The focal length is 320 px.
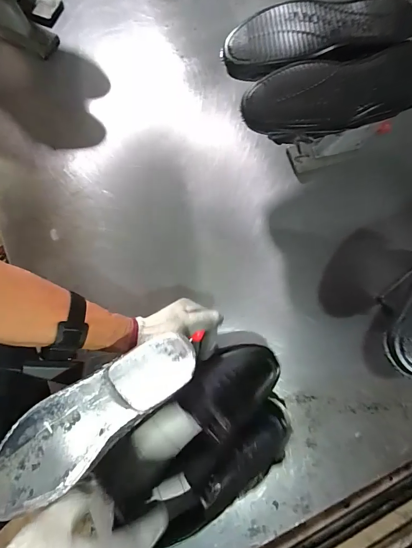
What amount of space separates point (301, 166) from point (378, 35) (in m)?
0.216

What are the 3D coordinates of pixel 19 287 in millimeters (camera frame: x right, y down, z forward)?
(-204, 13, 352)

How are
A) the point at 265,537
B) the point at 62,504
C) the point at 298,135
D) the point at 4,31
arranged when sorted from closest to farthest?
the point at 62,504, the point at 298,135, the point at 265,537, the point at 4,31

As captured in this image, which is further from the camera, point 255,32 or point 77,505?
point 255,32

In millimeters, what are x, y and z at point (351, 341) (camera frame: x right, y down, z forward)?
(244, 112, 549)

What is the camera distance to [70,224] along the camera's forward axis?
1.910 feet

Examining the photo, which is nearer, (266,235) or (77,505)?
(77,505)

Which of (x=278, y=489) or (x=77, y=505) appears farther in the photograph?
(x=278, y=489)

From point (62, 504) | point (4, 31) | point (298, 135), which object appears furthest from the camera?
point (4, 31)

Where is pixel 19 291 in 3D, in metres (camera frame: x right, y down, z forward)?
(-0.203, 0.018, 0.351)

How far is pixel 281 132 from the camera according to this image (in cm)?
42.6

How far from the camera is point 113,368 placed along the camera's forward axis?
1.210ft

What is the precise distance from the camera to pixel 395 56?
1.398 feet

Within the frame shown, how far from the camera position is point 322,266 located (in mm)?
571

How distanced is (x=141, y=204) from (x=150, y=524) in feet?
1.551

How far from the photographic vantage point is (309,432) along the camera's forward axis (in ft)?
1.702

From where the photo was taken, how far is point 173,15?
0.686 metres

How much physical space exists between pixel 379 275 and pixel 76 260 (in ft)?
1.758

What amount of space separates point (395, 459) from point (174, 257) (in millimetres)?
478

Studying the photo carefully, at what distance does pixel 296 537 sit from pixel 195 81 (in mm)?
1307

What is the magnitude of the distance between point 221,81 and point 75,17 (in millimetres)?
361

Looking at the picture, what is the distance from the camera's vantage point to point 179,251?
57.9 cm

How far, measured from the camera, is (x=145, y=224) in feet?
1.934
